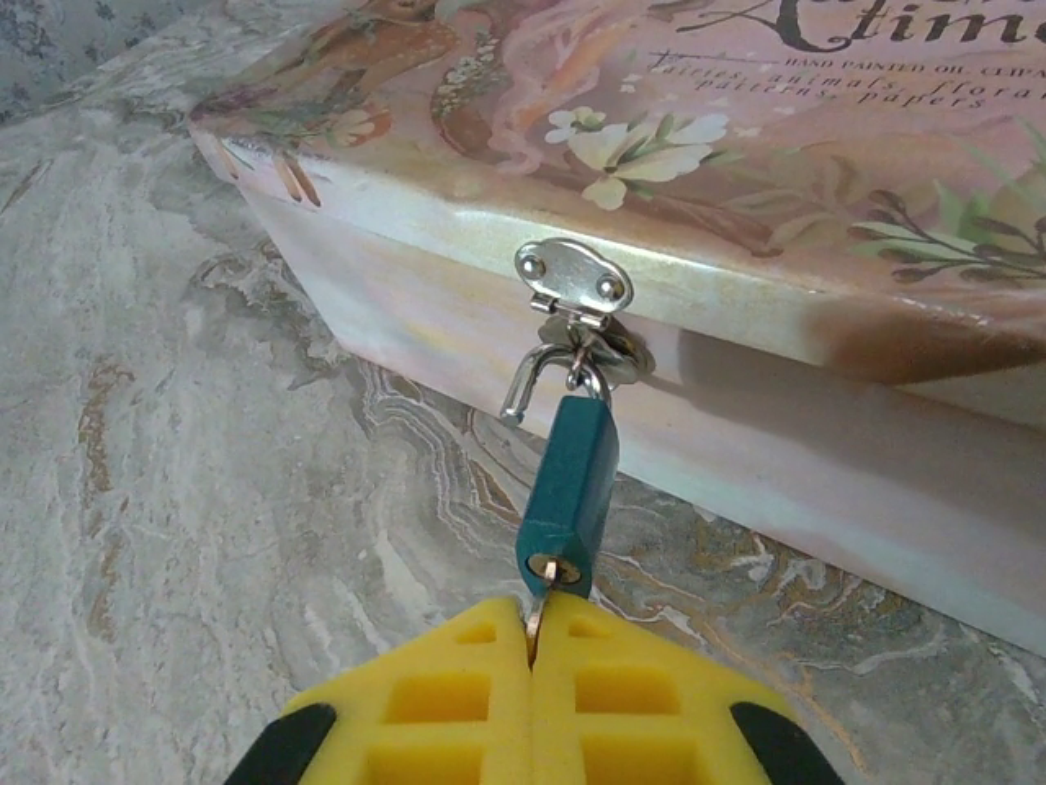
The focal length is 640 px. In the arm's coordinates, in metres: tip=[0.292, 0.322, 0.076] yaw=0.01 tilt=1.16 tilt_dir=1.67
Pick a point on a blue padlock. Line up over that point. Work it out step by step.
Blue padlock: pixel (564, 519)
Spot straight below the gripper: (589, 728)
Error right in the image ≈ 0.008 m, ignoring height (the point only appears left of the landing spot because of the viewpoint)
Error up in the image ≈ 0.010 m
Image right, in the arm's axes = (cos(yaw), sin(yaw)) = (cos(0.01), sin(0.01)) = (1.000, 0.010)
Image up, in the arm's axes = (-sin(yaw), cos(yaw)) = (-0.010, 1.000)
Move = error right × image right + error up × image up = 0.008 × (1.000, 0.010) + 0.010 × (-0.010, 1.000) = (0.008, 0.010) m
Goal = tip + move = (0.292, 0.322) + (0.008, 0.010) = (0.300, 0.332) m
Distance to move = √(0.008² + 0.010²) = 0.013 m
Lined up already (within 0.02 m)? 0.013 < 0.02, so yes
